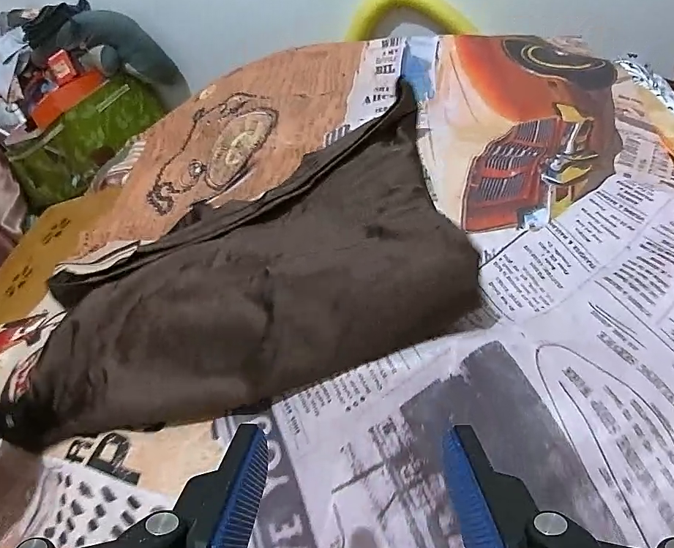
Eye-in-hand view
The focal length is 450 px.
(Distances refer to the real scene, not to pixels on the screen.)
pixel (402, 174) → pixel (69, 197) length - 168.3 cm
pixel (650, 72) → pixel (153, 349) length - 66.5 cm
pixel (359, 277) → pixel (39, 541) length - 17.9 cm
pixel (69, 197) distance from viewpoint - 155.1 cm
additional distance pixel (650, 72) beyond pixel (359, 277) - 24.9 cm
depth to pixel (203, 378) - 23.1 cm
